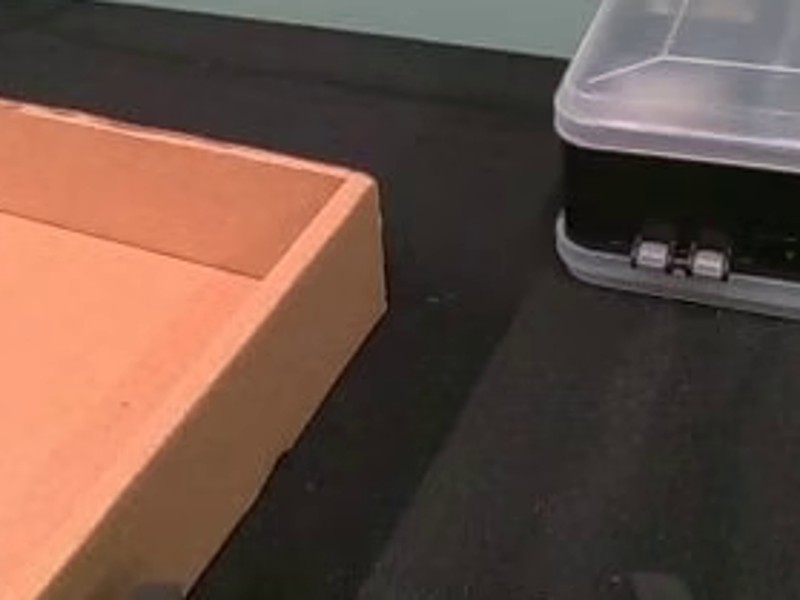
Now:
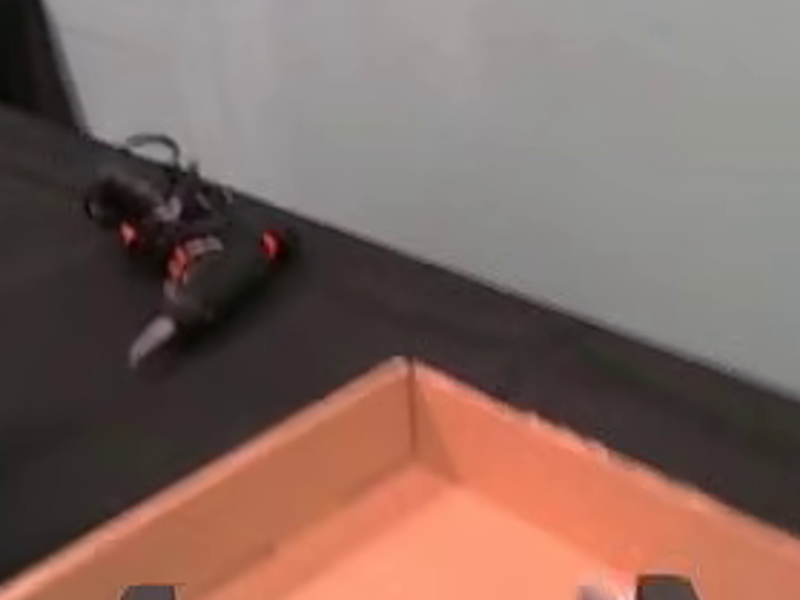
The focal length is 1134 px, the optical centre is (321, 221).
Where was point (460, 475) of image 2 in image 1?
out of view
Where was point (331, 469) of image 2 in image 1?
out of view
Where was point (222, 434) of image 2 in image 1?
out of view
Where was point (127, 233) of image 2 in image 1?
out of view
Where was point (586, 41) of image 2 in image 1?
out of view
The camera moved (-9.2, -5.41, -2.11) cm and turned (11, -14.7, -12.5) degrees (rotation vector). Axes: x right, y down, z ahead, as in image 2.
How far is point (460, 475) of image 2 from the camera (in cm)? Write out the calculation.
In image 1: out of view, so can't triangulate
Estimated depth ≈ 39.7 cm
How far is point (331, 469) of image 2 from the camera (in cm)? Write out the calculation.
In image 1: out of view, so can't triangulate
Estimated depth ≈ 38.4 cm
